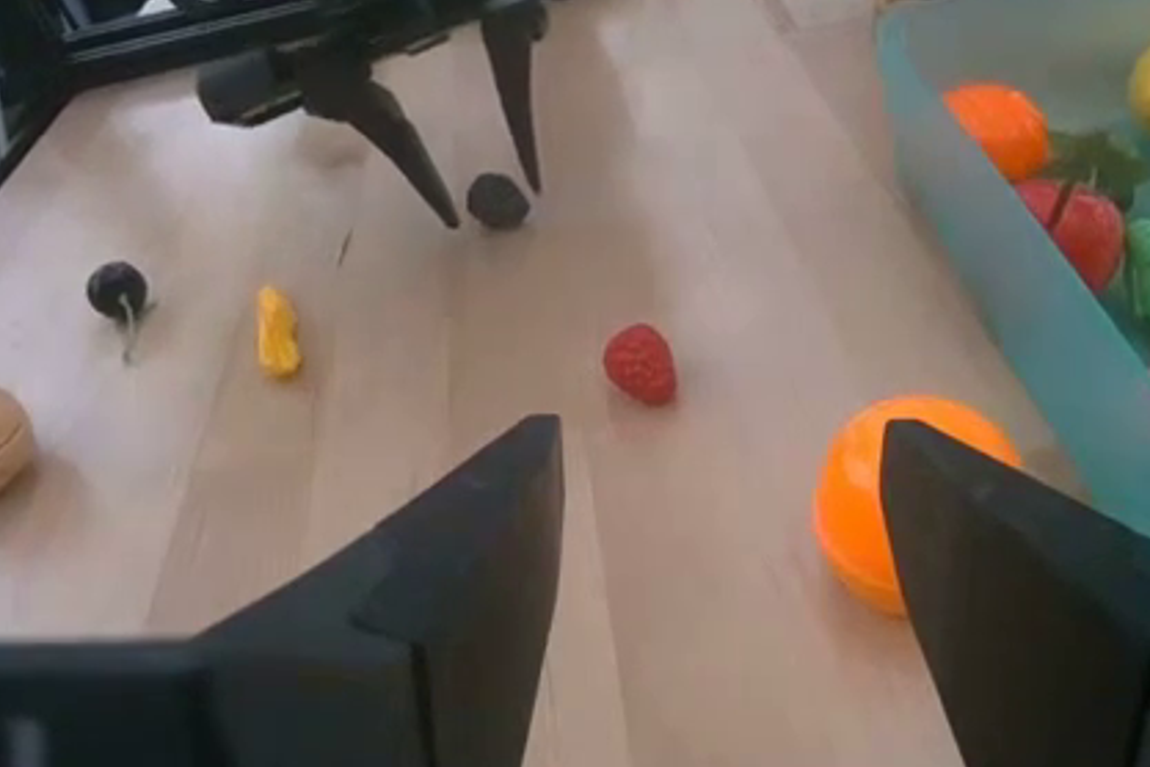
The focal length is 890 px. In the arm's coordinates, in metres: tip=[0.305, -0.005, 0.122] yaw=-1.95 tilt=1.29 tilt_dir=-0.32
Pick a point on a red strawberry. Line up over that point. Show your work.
Red strawberry: pixel (635, 360)
Going straight down, the gripper lands: below the picture
Error right in the picture ≈ -0.037 m
Error up in the picture ≈ 0.157 m
Picture right, in the arm's axes = (cos(yaw), sin(yaw)) = (cos(-1.95), sin(-1.95)) = (-0.370, -0.929)
Picture up, in the arm's axes = (-sin(yaw), cos(yaw)) = (0.929, -0.370)
Move = error right · picture right + error up · picture up = -0.037 · (-0.370, -0.929) + 0.157 · (0.929, -0.370) = (0.160, -0.024) m
Goal = tip + move = (0.305, -0.005) + (0.160, -0.024) = (0.465, -0.029) m
Length of the move = √(0.160² + (-0.024)²) = 0.162 m
Lined up before moving (within 0.02 m)? 0.162 ≥ 0.02, so no
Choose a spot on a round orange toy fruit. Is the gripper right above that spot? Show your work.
Round orange toy fruit: pixel (1002, 120)
Going straight down, the gripper lands: below the picture
Error right in the picture ≈ 0.109 m
Error up in the picture ≈ 0.238 m
Picture right, in the arm's axes = (cos(yaw), sin(yaw)) = (cos(-1.95), sin(-1.95)) = (-0.370, -0.929)
Picture up, in the arm's axes = (-sin(yaw), cos(yaw)) = (0.929, -0.370)
Move = error right · picture right + error up · picture up = 0.109 · (-0.370, -0.929) + 0.238 · (0.929, -0.370) = (0.181, -0.189) m
Goal = tip + move = (0.305, -0.005) + (0.181, -0.189) = (0.486, -0.194) m
Length of the move = √(0.181² + (-0.189)²) = 0.262 m
Lined up (within 0.02 m)? 0.262 ≥ 0.02, so no
